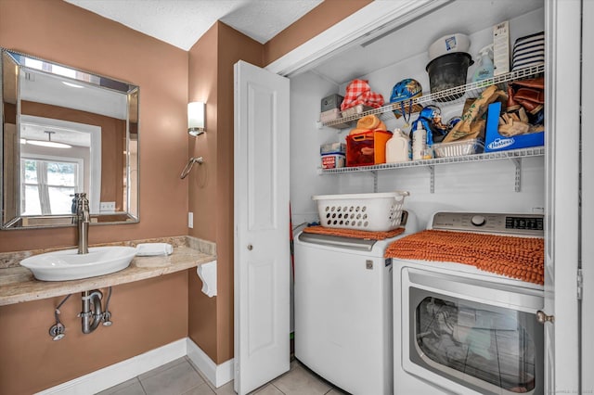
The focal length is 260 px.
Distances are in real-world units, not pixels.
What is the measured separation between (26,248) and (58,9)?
1474 millimetres

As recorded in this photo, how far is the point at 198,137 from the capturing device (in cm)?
202

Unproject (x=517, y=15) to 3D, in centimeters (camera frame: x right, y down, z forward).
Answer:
(139, -115, 164)

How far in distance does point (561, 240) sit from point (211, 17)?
2.13 m

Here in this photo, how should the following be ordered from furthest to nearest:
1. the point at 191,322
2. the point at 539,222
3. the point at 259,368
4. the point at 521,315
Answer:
the point at 191,322
the point at 259,368
the point at 539,222
the point at 521,315

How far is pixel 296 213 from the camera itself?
7.41 feet

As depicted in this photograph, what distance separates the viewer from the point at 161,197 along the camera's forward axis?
204 centimetres

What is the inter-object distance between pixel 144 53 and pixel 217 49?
0.62m

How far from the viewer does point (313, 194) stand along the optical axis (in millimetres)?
2385

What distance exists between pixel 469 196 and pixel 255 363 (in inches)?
72.7

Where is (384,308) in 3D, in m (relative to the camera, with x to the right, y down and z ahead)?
(0.50, 0.63, 1.48)

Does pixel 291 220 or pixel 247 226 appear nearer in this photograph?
pixel 247 226

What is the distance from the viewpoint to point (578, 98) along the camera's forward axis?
1.93 feet

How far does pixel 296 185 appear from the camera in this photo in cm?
226

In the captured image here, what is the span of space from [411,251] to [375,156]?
809mm

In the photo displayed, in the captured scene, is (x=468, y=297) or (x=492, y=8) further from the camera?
(x=492, y=8)

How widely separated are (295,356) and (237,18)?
8.18ft

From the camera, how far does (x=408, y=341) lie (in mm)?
1413

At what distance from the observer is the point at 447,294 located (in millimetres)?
1276

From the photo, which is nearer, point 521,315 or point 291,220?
point 521,315

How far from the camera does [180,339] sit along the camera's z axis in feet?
6.88

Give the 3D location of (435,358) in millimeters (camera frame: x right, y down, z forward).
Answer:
(716, 832, 1345)

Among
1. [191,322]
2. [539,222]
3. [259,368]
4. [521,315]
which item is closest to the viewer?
[521,315]
